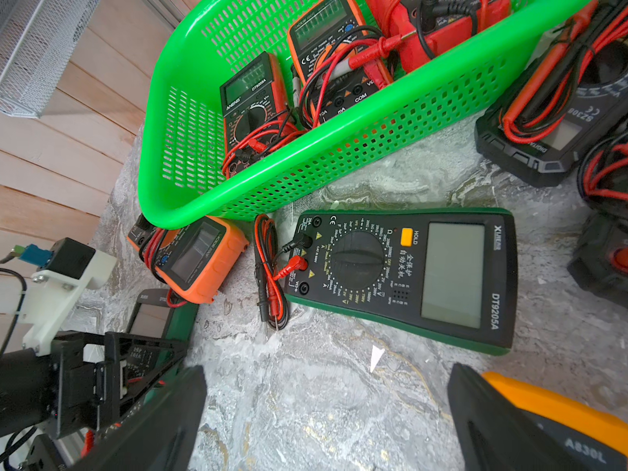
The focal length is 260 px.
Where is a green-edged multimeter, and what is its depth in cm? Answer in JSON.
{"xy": [400, 277], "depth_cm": 19.1}
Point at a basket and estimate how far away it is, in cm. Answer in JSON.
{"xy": [334, 134], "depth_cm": 16.6}
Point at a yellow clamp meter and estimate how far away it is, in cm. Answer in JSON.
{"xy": [559, 419], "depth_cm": 13.2}
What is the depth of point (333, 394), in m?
0.216
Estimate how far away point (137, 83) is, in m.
0.562
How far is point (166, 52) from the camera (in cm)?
31.5
